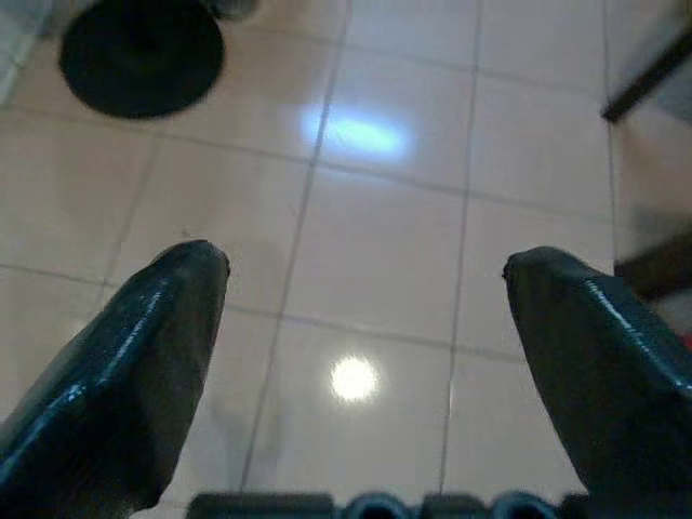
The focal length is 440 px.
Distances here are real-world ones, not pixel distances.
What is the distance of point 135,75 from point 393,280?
0.633 m

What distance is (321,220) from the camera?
81.0cm

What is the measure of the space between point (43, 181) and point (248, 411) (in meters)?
0.566

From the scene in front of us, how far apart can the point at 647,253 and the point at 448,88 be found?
48.2cm

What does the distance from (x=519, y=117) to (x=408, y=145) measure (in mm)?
242

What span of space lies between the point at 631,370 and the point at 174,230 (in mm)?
808

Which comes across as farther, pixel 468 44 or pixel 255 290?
pixel 468 44

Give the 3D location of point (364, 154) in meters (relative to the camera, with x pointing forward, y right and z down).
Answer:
(0.849, 0.035, -0.194)

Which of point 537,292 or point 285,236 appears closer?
point 537,292

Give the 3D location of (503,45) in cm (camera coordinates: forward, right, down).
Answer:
(93.9, 33.7, -44.8)

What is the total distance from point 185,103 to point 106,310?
880mm

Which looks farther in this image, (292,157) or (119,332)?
(292,157)

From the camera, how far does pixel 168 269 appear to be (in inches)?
2.98

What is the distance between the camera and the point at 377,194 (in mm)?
831

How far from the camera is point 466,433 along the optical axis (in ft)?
2.335

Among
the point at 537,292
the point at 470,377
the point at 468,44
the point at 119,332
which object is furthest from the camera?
the point at 468,44

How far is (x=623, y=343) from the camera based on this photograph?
0.063 metres

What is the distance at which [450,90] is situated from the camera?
2.943 feet

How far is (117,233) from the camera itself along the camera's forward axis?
0.782m

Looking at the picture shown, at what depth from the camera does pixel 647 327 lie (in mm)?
63

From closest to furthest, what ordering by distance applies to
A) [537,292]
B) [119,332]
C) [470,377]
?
1. [119,332]
2. [537,292]
3. [470,377]

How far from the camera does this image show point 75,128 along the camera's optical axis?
2.718 feet

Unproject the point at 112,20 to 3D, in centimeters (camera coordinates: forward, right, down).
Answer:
(86.9, -46.7, -46.7)
